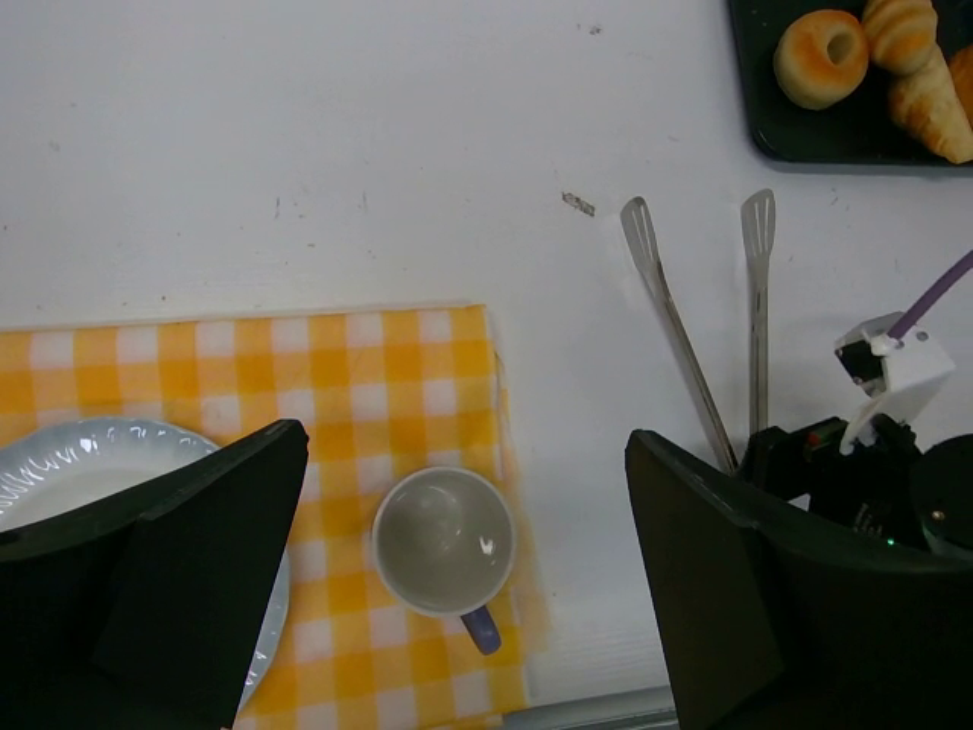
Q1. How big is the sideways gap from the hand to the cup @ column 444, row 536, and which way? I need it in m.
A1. That's 0.02 m left.

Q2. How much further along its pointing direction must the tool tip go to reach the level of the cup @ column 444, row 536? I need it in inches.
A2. Around 3 in to go.

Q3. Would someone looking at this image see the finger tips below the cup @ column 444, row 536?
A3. No.

